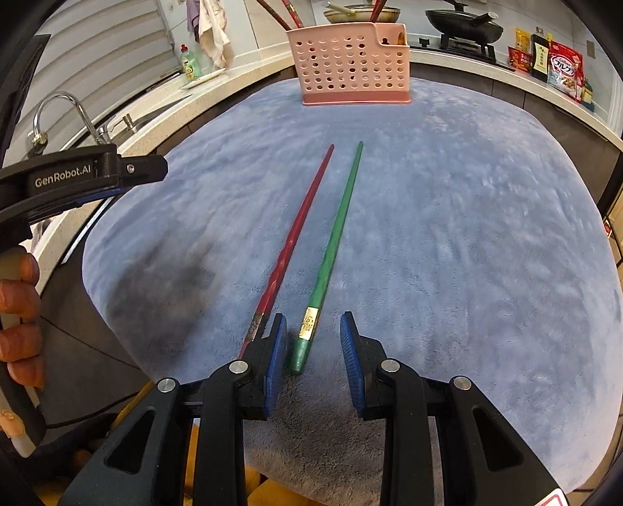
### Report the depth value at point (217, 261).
18.5 cm.

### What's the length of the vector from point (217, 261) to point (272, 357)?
12.5 cm.

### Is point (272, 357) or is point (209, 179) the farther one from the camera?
Point (209, 179).

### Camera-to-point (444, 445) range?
4.9 cm.

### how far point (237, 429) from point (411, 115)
38.3 cm.

